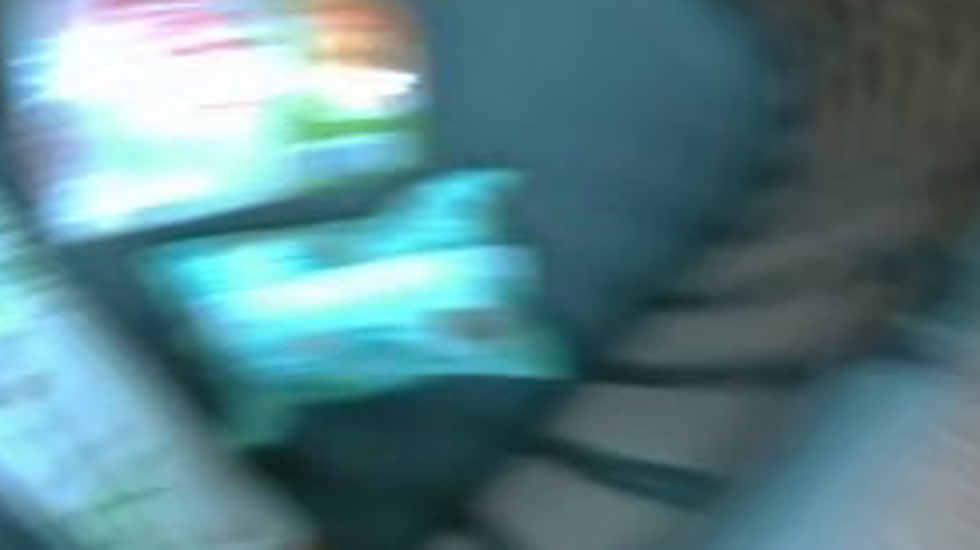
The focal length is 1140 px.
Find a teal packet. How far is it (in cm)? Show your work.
Location: (358, 310)
Opposite edges: (195, 352), (535, 268)
Size in the image = √((535 − 195)² + (352 − 268)²) = 350 px
True size ≈ 13.0 cm
Depth = focal length × true size / size in the image = 1140 × 13.0 / 350 = 42.3 cm
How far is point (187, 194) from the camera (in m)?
0.37
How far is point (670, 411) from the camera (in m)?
0.31
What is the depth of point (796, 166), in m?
0.45
